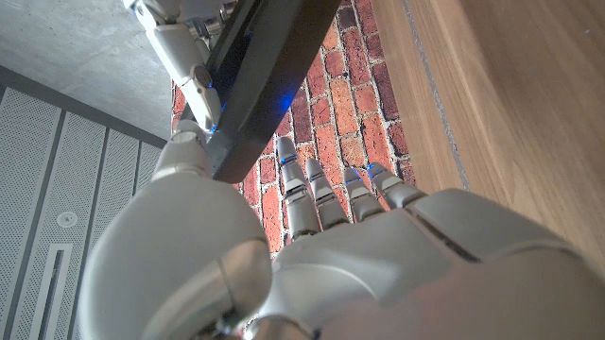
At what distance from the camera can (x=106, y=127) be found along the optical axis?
4.130ft

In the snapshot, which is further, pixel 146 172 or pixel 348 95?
pixel 146 172

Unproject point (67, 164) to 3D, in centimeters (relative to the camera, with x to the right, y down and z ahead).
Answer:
(-117.4, -5.0, 107.2)

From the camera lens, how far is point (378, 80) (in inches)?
25.13

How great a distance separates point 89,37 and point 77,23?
5.6 cm

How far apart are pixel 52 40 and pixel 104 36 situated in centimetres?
20.7

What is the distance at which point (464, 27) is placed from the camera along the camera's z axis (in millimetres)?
217

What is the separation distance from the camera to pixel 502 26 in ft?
0.552

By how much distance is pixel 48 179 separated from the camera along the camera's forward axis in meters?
1.002

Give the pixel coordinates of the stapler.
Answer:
[269,65]

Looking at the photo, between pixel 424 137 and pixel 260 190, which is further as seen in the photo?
pixel 260 190

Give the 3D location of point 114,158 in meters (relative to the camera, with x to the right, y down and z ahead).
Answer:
(-1.105, -0.095, 1.269)

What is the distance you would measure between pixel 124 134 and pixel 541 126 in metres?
1.766

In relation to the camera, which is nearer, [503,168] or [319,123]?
[503,168]

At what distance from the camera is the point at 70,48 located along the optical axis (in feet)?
2.899

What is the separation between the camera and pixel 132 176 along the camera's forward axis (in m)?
1.338

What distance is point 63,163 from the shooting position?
106.1cm

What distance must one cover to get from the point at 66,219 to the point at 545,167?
1592 mm
